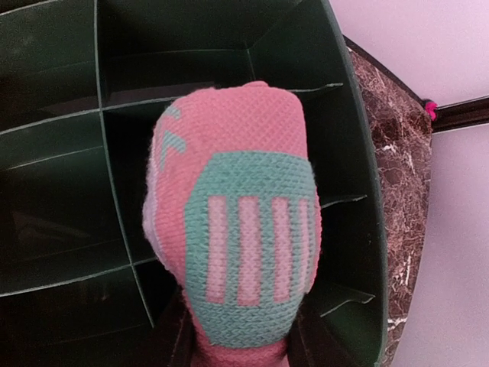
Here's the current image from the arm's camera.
Which half of a mirrored copy of this photo contains the part of the green divided tray at column 85, row 84, right or left?
Options: left | right
right
To tow the green divided tray at column 85, row 84 closer to the centre of the photo, which side of it should the rope be tied to, right or left?
Options: left | right
right
